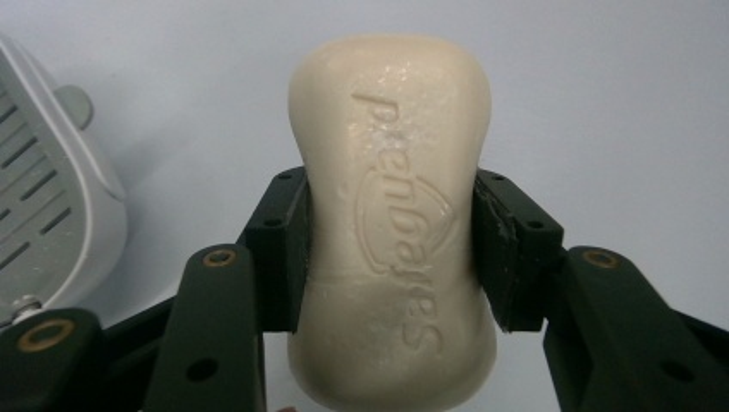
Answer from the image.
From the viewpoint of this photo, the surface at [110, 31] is 0.199 m away.
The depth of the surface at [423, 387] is 0.077 m.
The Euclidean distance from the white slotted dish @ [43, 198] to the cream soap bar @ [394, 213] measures 0.148 m.
